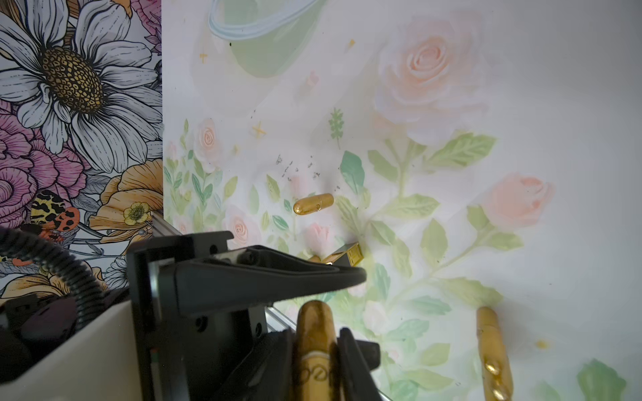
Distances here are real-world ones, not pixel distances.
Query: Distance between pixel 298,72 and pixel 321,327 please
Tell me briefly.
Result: 30.9 cm
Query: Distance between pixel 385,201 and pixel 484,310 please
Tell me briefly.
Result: 14.3 cm
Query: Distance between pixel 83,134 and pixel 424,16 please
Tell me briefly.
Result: 63.4 cm
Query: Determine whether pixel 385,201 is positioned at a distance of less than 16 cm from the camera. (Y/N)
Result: N.
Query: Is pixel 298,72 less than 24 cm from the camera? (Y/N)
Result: N.
